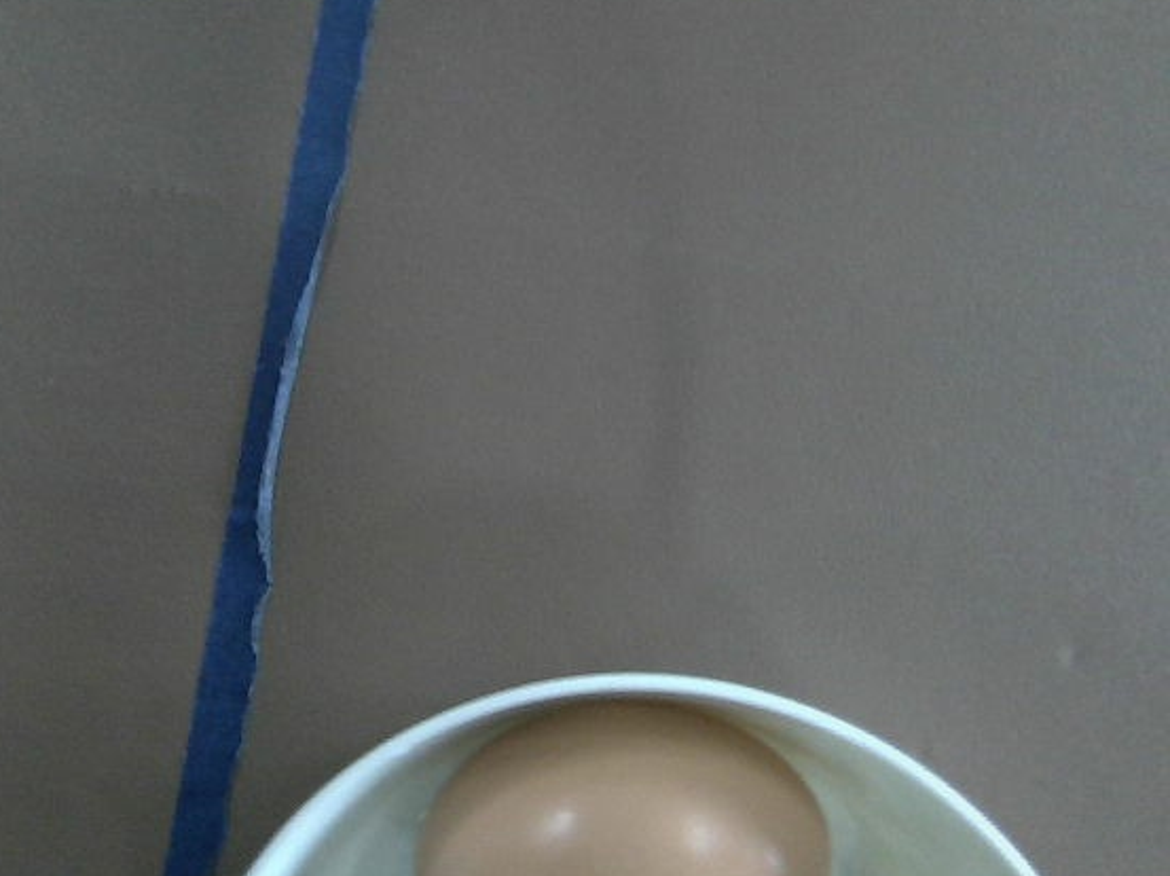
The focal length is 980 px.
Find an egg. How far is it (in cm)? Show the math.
Location: (616, 824)
Edge pixels: (424, 825), (824, 825)
Apparent size = 824 - 424 = 400 px
Real size ≈ 6.1 cm
Depth = focal length · real size / apparent size = 980 · 6.1 / 400 = 14.9 cm
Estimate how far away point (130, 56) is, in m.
0.184
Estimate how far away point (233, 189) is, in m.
0.181
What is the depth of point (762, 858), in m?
0.140
